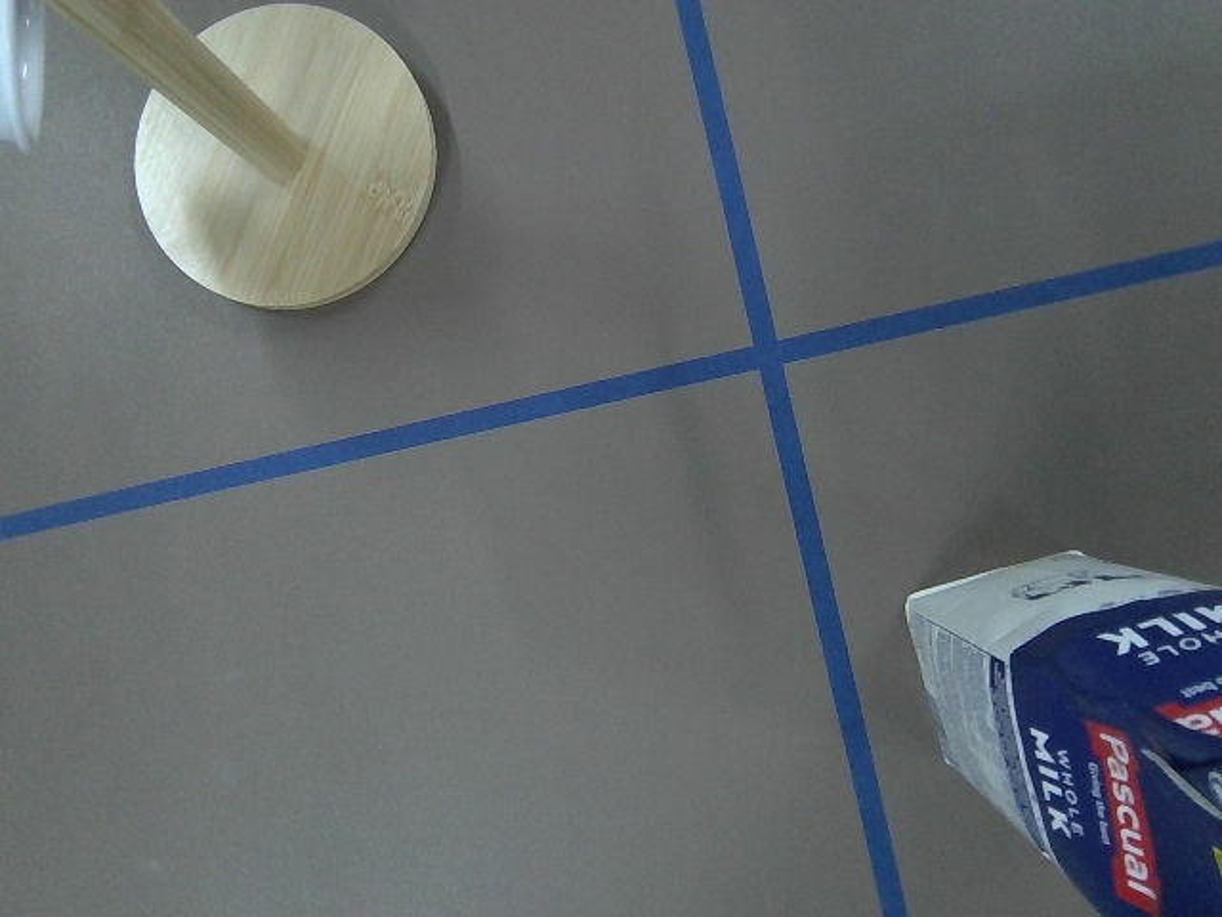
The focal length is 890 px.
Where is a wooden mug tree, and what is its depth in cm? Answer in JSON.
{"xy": [287, 148], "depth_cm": 35.4}
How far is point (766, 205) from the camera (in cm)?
37.2
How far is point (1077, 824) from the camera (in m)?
0.237
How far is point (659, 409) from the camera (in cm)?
37.3
